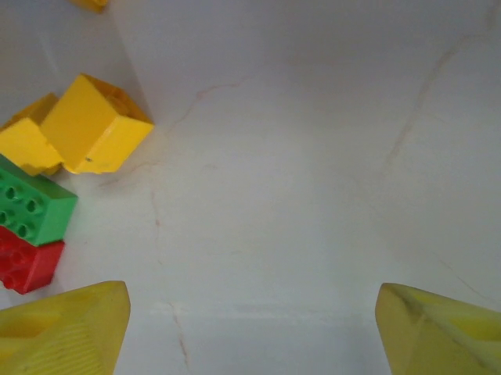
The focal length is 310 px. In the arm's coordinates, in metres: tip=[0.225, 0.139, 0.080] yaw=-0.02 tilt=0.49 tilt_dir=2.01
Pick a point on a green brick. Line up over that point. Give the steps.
Green brick: at (31, 205)
Where the gripper would land: (283, 248)
Gap right in the picture ≈ -0.141 m
Gap up in the picture ≈ 0.021 m
Picture right, in the arm's axes = (cos(yaw), sin(yaw)) = (cos(-0.02), sin(-0.02)) = (1.000, -0.020)
Picture up, in the arm's axes = (-sin(yaw), cos(yaw)) = (0.020, 1.000)
Move = gap right × picture right + gap up × picture up = -0.141 × (1.000, -0.020) + 0.021 × (0.020, 1.000) = (-0.141, 0.024) m
Target = tip + move = (0.225, 0.139) + (-0.141, 0.024) = (0.084, 0.163) m
Length of the move = √((-0.141)² + 0.024²) = 0.143 m
Lined up to begin with (within 0.02 m)? 0.143 ≥ 0.02, so no
